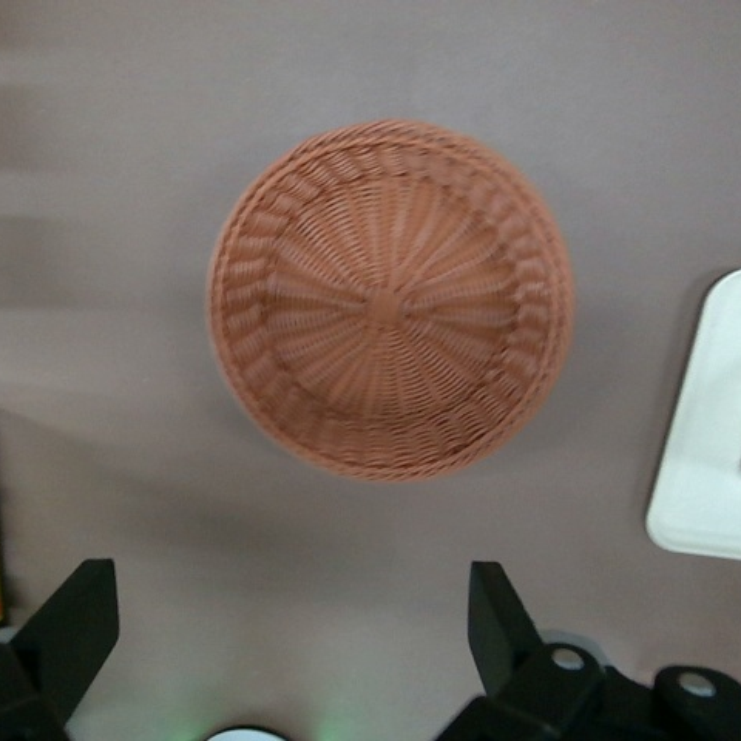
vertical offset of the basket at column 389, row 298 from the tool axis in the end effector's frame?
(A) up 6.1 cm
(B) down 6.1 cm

A

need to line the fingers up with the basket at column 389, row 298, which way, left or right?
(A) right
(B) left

A

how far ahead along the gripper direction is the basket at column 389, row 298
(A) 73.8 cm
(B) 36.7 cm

B

